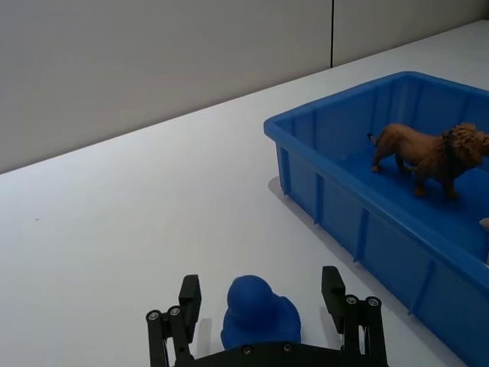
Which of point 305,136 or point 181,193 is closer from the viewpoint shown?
point 305,136

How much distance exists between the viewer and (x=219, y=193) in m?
0.297

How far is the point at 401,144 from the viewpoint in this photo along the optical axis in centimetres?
25.0

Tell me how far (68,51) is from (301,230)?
1.161ft

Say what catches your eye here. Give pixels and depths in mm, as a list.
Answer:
- small blue toy (258, 310): 152 mm

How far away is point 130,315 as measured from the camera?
19.9cm

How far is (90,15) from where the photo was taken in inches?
14.28

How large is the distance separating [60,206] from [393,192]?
0.328 metres

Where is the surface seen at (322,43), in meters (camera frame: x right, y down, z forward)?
(0.138, -0.241, 0.535)

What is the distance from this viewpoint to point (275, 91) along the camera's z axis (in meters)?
0.497

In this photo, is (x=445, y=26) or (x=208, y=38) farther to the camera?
(x=445, y=26)

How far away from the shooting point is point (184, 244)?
0.247 metres

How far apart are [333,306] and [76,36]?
1.339 ft

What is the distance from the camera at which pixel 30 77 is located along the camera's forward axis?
36.3 centimetres

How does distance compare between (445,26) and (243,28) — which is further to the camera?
(445,26)

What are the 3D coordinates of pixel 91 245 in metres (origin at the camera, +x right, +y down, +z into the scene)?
(-0.133, 0.057, 0.257)

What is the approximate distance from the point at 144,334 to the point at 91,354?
0.105 feet

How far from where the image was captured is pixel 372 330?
0.140m
